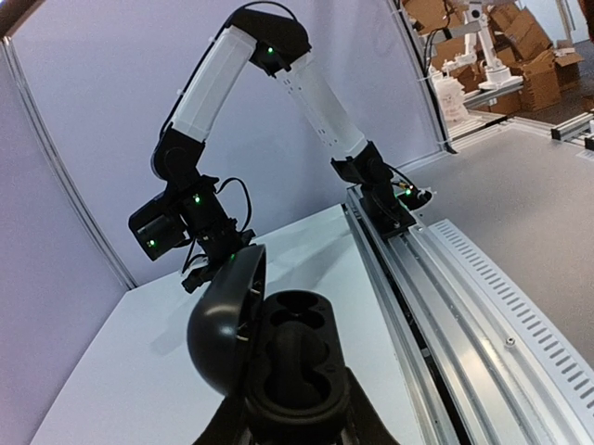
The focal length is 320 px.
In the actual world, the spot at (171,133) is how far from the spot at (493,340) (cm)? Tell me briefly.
Looks like 44.6 cm.
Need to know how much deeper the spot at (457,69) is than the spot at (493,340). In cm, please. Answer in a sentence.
I'd say 75.1 cm.
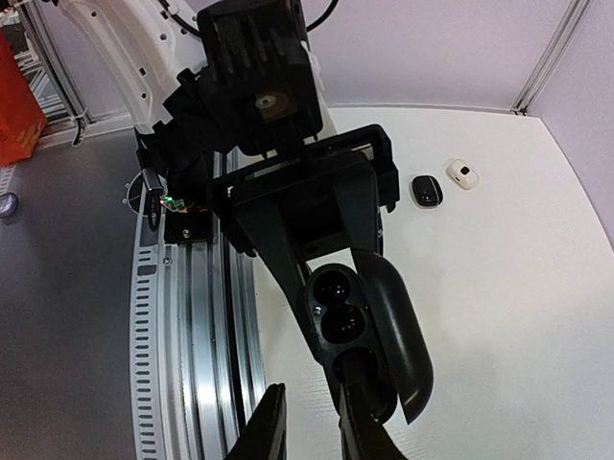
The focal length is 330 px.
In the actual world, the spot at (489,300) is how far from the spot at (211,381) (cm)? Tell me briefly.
Looks like 38.8 cm.
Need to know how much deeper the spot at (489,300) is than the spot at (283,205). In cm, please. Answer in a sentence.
I'd say 25.0 cm.
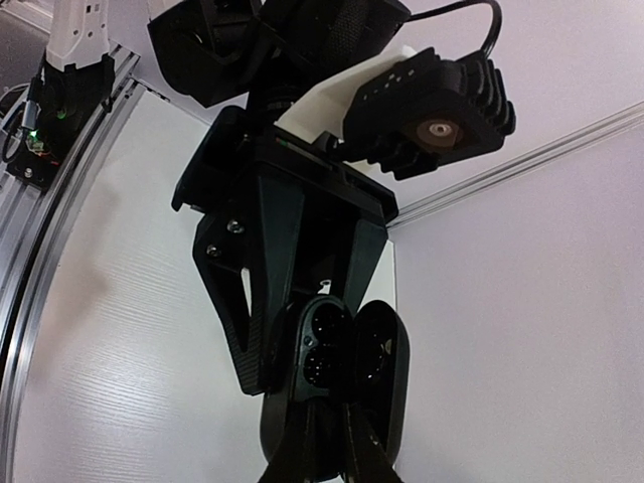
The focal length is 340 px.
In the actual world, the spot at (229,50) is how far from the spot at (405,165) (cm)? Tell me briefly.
Looks like 15.0 cm.
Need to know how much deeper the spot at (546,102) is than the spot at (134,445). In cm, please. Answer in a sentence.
I'd say 22.1 cm.
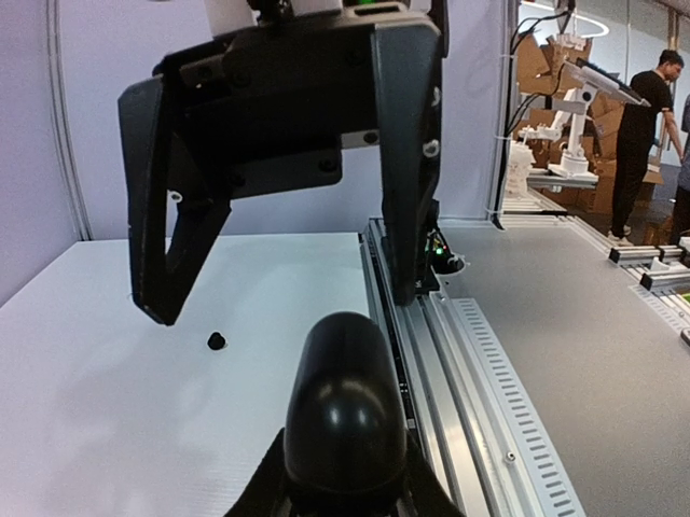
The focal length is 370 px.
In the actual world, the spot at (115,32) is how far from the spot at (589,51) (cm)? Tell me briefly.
Looks like 443.9 cm.
